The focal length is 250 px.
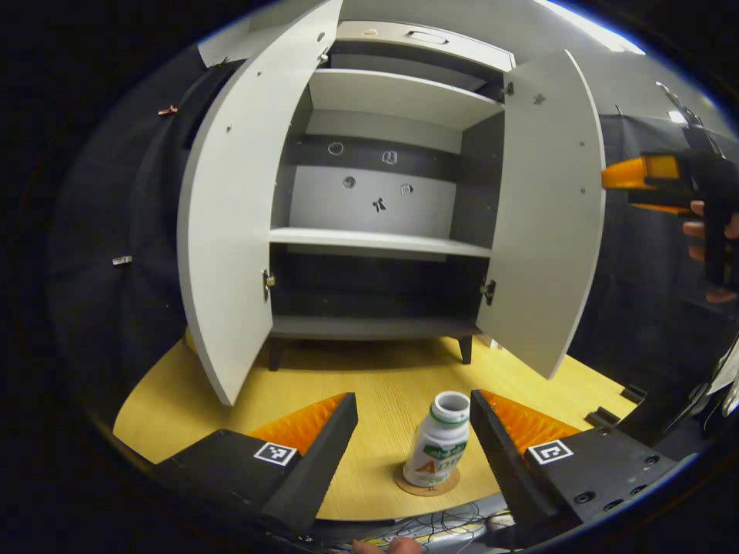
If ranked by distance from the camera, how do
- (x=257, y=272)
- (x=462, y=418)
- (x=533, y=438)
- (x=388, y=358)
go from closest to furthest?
(x=533, y=438), (x=462, y=418), (x=257, y=272), (x=388, y=358)

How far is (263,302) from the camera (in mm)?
407

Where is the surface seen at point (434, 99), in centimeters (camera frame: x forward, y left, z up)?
(45.8, -13.7, 51.9)

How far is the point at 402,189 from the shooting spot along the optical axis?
66.5 centimetres

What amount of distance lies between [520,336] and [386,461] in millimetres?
337

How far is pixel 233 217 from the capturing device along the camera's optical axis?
0.893 ft

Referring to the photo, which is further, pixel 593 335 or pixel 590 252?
pixel 593 335

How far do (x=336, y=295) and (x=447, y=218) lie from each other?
420 millimetres

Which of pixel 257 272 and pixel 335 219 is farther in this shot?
pixel 335 219

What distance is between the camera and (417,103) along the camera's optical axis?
49.6 centimetres

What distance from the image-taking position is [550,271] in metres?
0.312

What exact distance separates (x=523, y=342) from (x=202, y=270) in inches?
19.20

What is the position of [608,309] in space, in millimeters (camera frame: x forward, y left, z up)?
(630, -947, -150)

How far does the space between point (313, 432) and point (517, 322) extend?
1.344 feet

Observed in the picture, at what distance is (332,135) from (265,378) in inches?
28.57

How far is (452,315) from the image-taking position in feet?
1.859

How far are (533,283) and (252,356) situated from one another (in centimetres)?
48.0

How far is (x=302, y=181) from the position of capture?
623 mm

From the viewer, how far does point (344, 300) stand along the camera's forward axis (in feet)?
2.061

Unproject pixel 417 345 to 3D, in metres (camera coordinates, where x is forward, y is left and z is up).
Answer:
(0.640, -0.127, -0.212)

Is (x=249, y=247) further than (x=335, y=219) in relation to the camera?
No

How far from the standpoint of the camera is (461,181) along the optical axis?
2.099ft

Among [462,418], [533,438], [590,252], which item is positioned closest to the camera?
[533,438]
